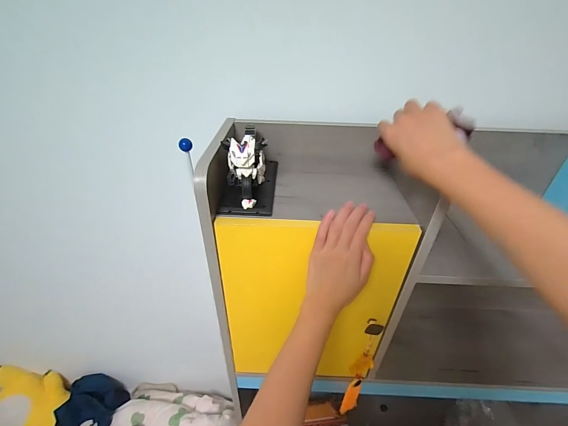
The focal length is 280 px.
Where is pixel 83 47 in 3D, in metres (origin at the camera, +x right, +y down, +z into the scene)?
(-0.351, -0.291, 0.498)

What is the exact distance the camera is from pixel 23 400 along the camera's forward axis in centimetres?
105.2

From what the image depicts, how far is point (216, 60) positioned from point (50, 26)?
1.156 ft

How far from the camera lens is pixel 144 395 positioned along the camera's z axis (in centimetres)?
115.1

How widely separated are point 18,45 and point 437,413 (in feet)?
4.634

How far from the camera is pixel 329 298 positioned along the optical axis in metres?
0.370

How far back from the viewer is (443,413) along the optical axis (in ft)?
3.192

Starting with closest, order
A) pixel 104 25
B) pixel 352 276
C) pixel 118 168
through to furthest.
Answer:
pixel 352 276, pixel 104 25, pixel 118 168

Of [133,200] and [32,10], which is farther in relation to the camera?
[133,200]

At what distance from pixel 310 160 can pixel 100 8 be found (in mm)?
465

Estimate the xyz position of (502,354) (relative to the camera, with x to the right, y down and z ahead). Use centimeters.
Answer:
(49.1, 31.9, 63.7)

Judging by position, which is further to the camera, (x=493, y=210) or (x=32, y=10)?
(x=32, y=10)

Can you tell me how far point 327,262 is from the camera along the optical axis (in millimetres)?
380

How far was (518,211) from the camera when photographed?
9.05 inches

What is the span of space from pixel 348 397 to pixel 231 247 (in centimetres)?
46.8

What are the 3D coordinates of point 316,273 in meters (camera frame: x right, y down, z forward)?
(0.044, 0.082, 0.388)

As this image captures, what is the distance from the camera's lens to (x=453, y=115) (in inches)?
13.06

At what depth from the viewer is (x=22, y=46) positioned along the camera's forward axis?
0.398 metres

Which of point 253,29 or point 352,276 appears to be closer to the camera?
point 352,276

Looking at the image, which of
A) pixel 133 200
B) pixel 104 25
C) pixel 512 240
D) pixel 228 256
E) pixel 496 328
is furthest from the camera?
pixel 133 200

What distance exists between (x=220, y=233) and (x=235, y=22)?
0.599 meters

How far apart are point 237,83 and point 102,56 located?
1.065ft

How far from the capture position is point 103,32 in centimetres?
52.0
